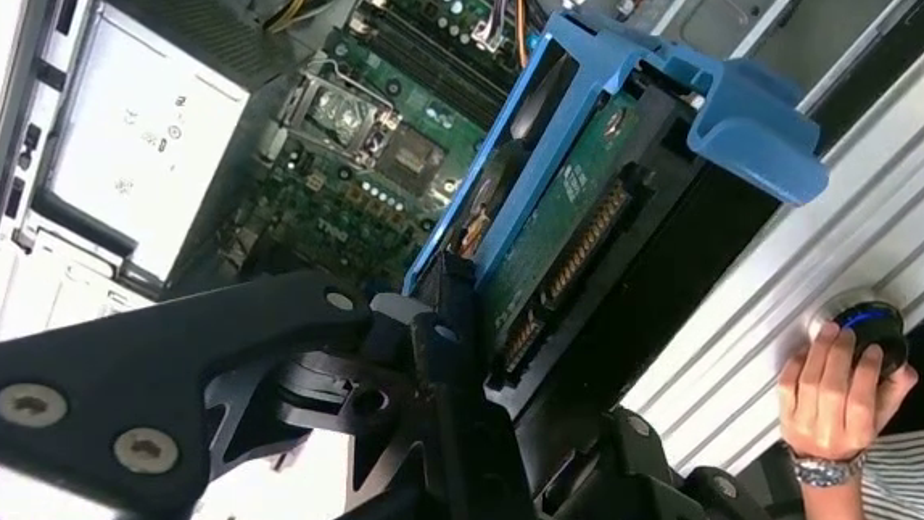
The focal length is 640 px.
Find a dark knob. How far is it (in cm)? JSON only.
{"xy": [871, 335], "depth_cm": 52.1}
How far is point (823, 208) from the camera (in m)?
0.513
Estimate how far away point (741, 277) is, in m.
0.548
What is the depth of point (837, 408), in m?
0.532
